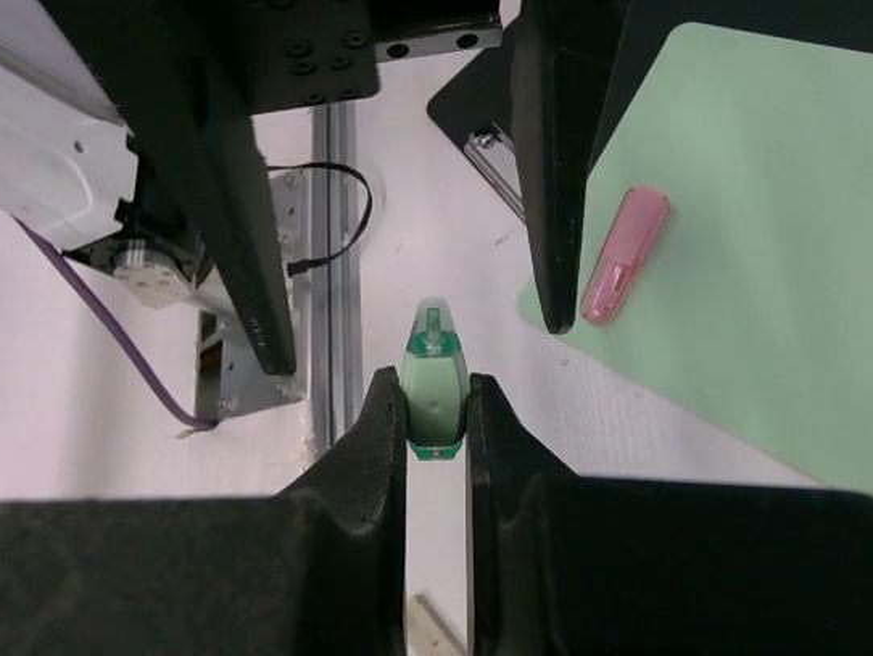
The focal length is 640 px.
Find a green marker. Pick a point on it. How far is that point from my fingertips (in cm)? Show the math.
Where the fingertips would meet: at (437, 386), depth ~ 14.9 cm
Green marker: at (438, 384), depth ~ 12.4 cm
Ahead = object depth - fingertip depth = 12.4 - 14.9 = -2.5 cm
Right of the fingertips ~ 0.1 cm
Down from the fingertips ~ -0.4 cm
Total distance = sqrt(ahead**2 + right**2 + down**2) = sqrt((-2.5)**2 + 0.1**2 + (-0.4)**2) = 2.5 cm
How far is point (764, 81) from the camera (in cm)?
36.7
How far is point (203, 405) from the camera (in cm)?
50.4
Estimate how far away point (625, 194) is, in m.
0.38
